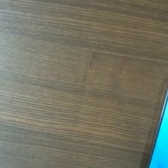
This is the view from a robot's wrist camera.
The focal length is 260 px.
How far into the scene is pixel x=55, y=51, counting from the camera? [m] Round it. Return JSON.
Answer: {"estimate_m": 0.30}
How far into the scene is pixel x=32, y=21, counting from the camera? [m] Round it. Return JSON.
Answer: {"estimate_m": 0.30}
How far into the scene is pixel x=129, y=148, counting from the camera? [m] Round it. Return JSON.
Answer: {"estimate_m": 0.30}
